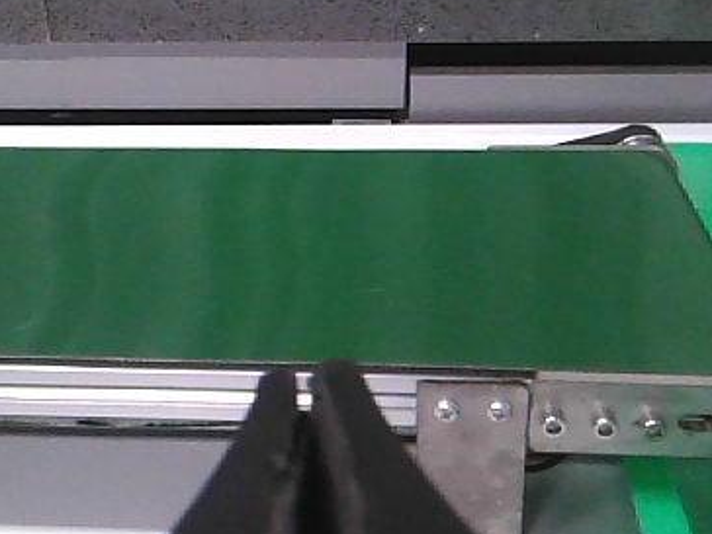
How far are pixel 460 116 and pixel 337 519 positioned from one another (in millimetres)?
545

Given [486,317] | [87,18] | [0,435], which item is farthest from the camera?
[87,18]

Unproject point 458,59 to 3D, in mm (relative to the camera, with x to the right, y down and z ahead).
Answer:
(65, -130, 600)

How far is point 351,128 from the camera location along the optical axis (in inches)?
23.71

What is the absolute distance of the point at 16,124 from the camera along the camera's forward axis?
616 mm

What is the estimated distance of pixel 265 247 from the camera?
0.355m

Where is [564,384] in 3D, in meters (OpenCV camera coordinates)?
(0.061, 0.034, 0.292)

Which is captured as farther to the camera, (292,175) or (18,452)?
(292,175)

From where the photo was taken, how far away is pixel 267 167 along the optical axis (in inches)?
16.05

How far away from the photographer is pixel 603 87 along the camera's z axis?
1.964ft

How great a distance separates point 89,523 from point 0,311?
3.12 inches

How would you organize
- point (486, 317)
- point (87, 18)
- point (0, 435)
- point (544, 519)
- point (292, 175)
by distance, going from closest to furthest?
point (486, 317) < point (544, 519) < point (0, 435) < point (292, 175) < point (87, 18)

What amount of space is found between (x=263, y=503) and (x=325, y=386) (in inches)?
0.99

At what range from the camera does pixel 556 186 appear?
39.2cm

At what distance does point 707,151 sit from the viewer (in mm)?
503

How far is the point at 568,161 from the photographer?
409 millimetres

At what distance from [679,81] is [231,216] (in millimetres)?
344

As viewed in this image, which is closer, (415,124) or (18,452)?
(18,452)

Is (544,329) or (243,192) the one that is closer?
(544,329)

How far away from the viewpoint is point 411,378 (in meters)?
0.298

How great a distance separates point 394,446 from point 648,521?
231 mm

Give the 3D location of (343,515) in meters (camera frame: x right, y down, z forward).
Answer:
(-0.001, 0.021, 0.084)
